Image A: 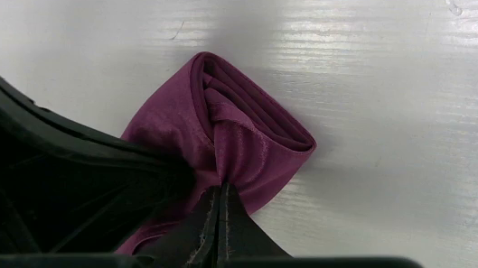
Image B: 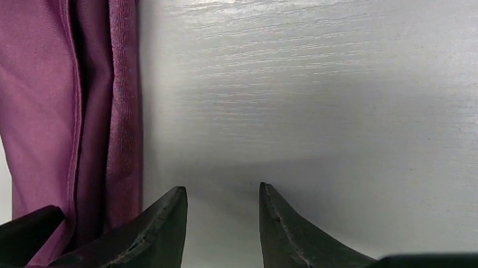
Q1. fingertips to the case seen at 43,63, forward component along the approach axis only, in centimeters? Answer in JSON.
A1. {"estimate_cm": 5.3}

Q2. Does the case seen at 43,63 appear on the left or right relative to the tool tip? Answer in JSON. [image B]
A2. {"estimate": "left"}

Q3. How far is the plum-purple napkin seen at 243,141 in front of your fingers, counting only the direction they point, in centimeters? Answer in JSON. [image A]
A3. {"estimate_cm": 1.5}

